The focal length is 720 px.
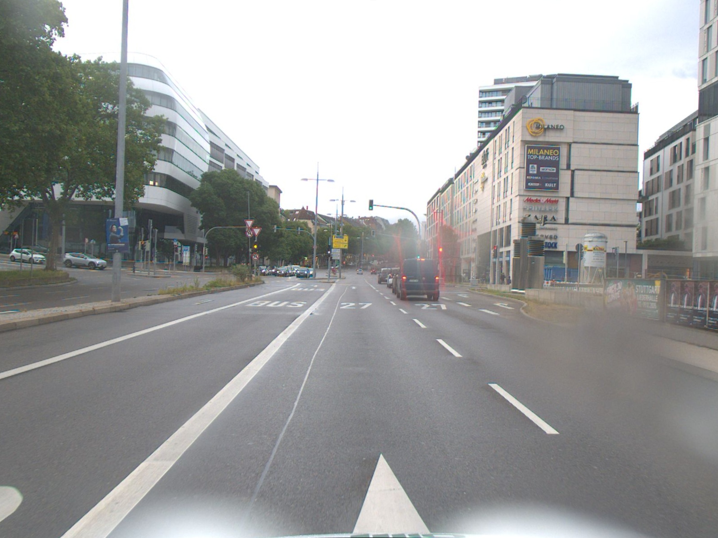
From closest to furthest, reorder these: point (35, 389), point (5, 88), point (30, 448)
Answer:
point (30, 448)
point (35, 389)
point (5, 88)

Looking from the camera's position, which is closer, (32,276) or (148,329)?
(148,329)

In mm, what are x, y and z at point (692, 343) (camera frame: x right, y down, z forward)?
(6657, 1418, 14380)

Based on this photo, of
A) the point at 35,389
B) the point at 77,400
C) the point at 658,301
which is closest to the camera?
the point at 77,400

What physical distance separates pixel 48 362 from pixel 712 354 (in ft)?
36.7

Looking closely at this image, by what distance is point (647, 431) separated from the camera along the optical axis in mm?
7153

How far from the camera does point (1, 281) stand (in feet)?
133

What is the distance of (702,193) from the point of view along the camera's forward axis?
7344 centimetres

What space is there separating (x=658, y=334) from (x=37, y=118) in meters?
33.9

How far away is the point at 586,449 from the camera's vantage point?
650cm

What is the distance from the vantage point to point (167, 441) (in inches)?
259

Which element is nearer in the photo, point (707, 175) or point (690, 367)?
point (690, 367)

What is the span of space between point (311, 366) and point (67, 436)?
16.9 ft

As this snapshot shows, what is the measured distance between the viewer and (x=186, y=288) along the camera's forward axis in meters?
38.2

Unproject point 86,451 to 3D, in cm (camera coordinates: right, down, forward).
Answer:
(-233, 149, 624)

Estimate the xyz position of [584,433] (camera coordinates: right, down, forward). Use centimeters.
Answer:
(219, 153, 703)

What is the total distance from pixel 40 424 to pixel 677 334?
12766 millimetres

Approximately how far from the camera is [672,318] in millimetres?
15399

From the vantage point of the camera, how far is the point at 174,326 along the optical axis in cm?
1814

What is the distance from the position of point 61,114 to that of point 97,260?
3902cm

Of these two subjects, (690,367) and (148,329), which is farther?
(148,329)

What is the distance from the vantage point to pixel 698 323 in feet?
46.8

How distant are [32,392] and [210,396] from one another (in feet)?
7.30
